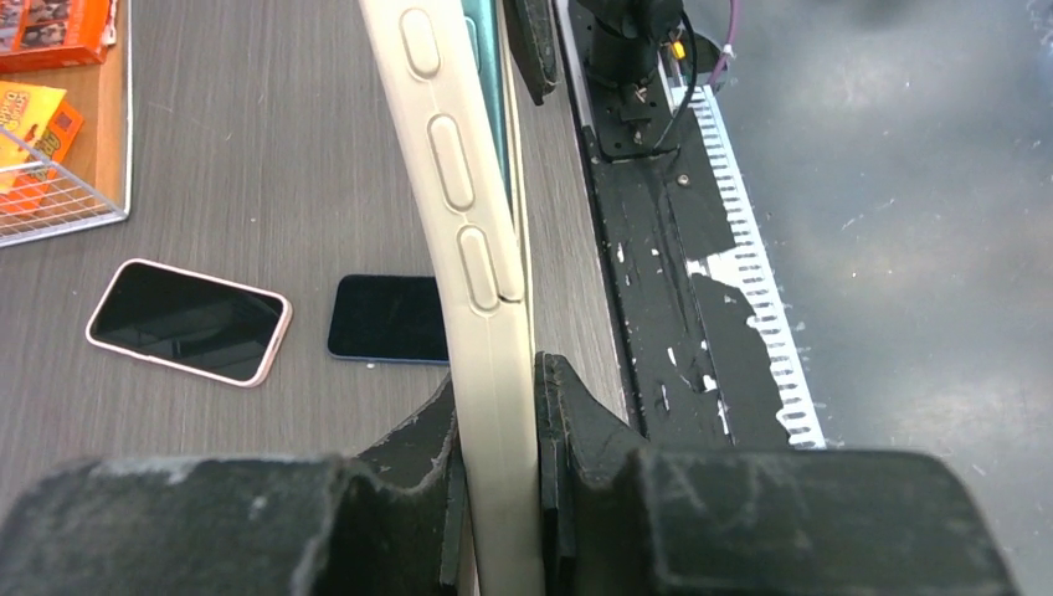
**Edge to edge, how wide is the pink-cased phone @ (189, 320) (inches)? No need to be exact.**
3 in

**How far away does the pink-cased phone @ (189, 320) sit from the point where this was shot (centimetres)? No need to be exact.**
42 cm

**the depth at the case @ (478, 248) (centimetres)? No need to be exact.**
8 cm

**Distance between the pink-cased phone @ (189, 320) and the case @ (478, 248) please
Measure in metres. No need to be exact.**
0.43 m

